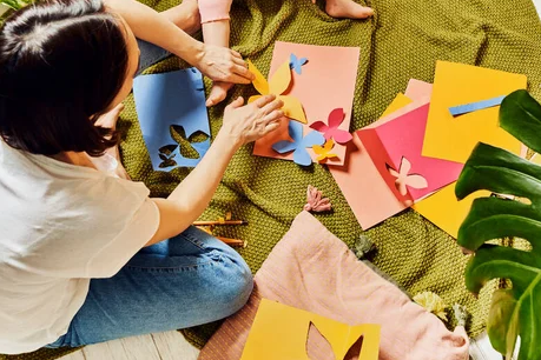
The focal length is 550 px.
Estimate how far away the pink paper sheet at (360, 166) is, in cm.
116.7
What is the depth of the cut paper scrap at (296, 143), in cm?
119.4
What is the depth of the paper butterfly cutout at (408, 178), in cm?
116.1
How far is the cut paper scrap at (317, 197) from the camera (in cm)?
114.9
